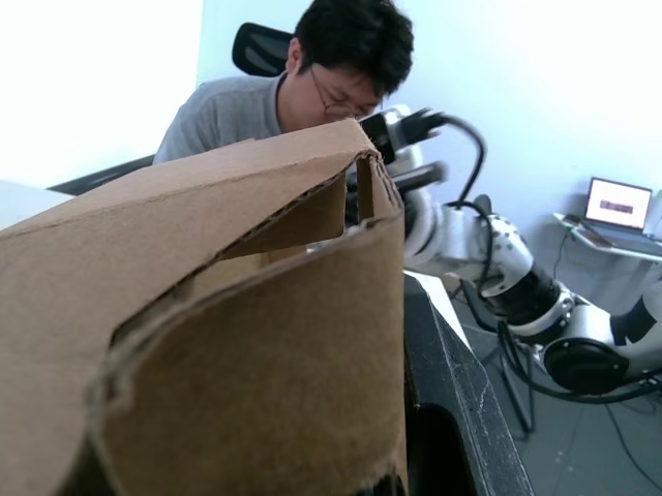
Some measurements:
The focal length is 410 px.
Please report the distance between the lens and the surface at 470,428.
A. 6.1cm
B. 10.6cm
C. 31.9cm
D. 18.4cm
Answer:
A.
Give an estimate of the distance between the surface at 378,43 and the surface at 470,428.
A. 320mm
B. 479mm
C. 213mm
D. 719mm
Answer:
D.
